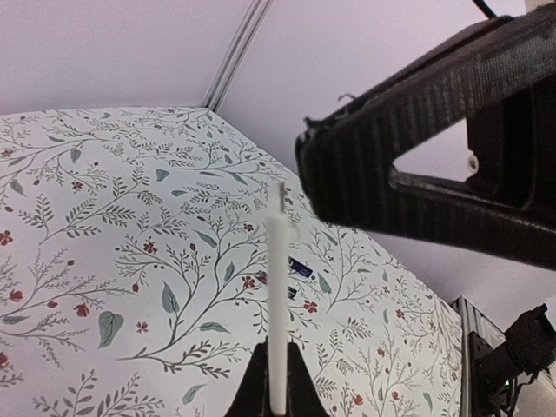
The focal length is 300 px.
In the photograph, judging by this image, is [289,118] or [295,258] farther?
[289,118]

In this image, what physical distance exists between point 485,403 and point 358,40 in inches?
26.33

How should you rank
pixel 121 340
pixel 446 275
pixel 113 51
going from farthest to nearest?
pixel 446 275
pixel 113 51
pixel 121 340

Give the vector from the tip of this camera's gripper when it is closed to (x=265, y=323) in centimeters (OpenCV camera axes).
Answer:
(-1.0, 6.1, 17.3)

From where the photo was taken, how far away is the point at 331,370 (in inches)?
10.02

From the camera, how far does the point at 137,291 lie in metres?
0.225

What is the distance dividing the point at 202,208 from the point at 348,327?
0.738 feet

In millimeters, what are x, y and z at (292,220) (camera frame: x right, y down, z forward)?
(25, 23, 442)

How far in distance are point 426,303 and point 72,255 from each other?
1.653ft

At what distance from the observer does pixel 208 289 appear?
26.6cm

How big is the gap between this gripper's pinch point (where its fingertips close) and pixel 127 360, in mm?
146

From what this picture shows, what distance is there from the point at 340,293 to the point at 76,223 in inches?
12.25

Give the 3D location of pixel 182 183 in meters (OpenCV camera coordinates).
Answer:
(-0.122, -0.028, 0.378)

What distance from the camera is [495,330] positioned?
493 millimetres

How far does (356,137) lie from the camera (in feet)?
0.162

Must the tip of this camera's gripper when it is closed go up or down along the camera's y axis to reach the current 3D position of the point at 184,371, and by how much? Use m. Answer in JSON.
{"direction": "down", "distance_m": 0.073}

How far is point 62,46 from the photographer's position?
1.018ft

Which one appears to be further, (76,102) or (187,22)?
(187,22)

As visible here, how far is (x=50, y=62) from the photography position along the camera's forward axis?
31.2 centimetres

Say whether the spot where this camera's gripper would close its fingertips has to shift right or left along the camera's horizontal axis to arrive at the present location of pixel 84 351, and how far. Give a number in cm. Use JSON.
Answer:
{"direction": "left", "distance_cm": 13.4}

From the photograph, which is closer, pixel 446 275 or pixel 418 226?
pixel 418 226

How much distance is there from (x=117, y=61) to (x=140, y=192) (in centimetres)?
26.7

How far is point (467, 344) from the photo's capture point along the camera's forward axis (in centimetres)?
40.1

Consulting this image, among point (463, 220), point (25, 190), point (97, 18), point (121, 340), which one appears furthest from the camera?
point (97, 18)

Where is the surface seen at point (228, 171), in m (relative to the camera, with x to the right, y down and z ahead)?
(-0.073, -0.052, 0.463)

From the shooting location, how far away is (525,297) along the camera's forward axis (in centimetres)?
46.7

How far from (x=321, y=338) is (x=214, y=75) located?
1.964 feet
